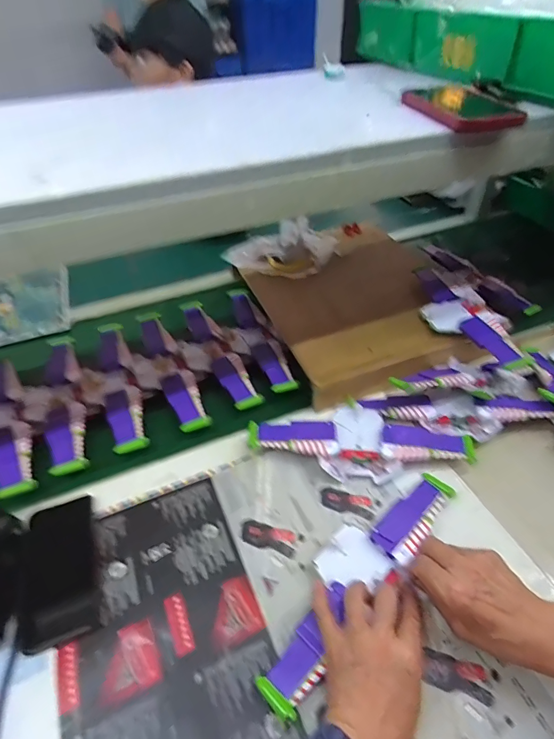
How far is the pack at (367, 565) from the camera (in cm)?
44.1
